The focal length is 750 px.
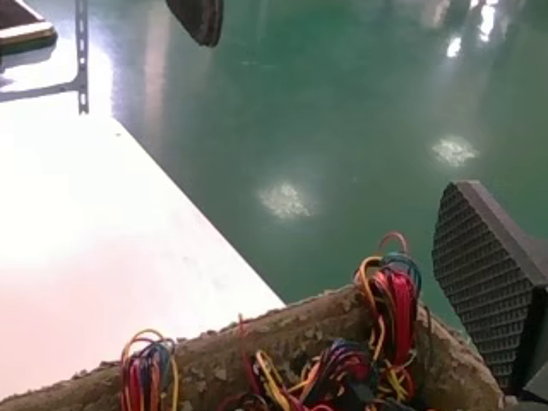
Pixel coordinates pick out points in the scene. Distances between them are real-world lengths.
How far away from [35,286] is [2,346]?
8.7 centimetres

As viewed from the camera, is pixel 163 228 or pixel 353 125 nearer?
pixel 163 228

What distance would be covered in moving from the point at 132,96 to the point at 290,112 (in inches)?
21.86

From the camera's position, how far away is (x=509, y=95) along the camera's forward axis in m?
2.917

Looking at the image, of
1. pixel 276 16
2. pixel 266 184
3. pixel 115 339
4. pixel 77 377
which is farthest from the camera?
pixel 276 16

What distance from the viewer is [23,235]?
2.749 ft

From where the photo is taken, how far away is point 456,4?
11.596 ft

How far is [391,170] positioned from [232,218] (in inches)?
22.87

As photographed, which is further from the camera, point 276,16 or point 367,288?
point 276,16

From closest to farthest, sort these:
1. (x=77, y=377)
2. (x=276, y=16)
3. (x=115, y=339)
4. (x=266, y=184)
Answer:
(x=77, y=377), (x=115, y=339), (x=266, y=184), (x=276, y=16)

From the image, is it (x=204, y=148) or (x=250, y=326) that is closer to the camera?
(x=250, y=326)

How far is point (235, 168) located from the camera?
2323mm

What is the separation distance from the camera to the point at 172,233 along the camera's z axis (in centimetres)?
87.1

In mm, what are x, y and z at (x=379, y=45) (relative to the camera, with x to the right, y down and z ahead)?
(416, -657, 3135)

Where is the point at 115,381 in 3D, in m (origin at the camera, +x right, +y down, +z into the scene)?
(-0.085, 0.093, 0.395)

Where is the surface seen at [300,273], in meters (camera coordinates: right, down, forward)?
(0.059, 0.172, 1.978)

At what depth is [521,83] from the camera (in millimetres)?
2992

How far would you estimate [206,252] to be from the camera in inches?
33.58

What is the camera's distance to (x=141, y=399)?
0.386 m

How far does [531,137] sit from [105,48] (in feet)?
5.177

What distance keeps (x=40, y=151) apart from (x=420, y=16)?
2.721 m

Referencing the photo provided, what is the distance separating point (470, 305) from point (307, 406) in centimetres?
29.0

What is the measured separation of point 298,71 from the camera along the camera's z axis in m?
2.888
